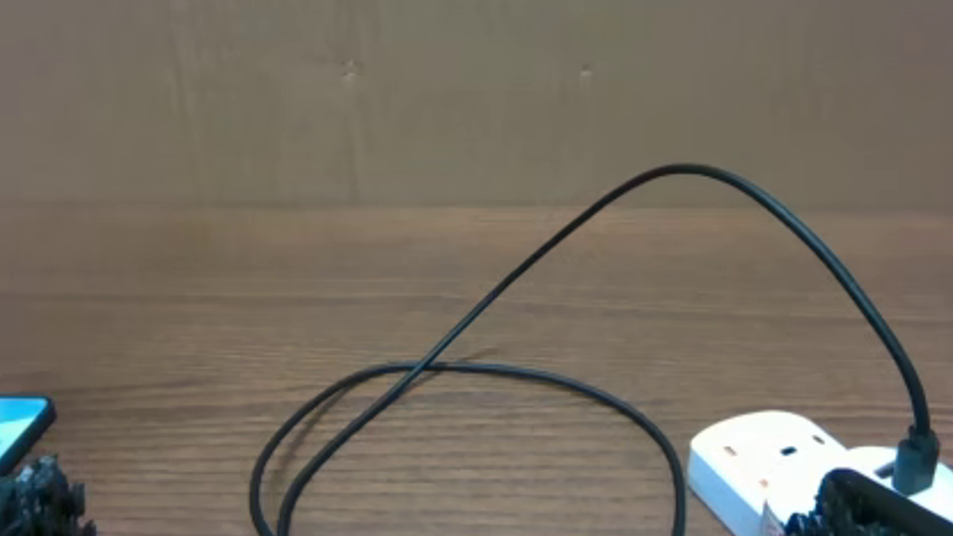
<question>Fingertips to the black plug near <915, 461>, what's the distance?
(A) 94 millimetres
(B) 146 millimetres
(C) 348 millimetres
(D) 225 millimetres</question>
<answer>(D) 225 millimetres</answer>
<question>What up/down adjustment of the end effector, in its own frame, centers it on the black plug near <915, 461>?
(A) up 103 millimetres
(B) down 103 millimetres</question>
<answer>(B) down 103 millimetres</answer>
